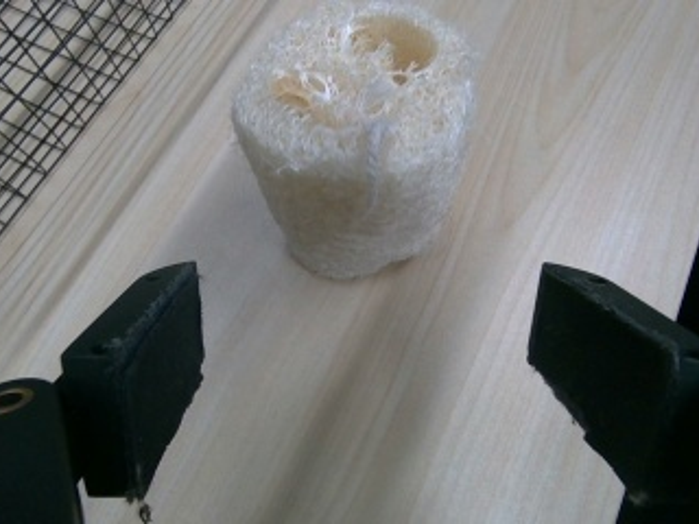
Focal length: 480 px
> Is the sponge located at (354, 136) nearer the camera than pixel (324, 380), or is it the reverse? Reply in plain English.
Looks like the sponge located at (354, 136).
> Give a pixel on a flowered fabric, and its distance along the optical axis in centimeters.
No flowered fabric in view, so I can't say.
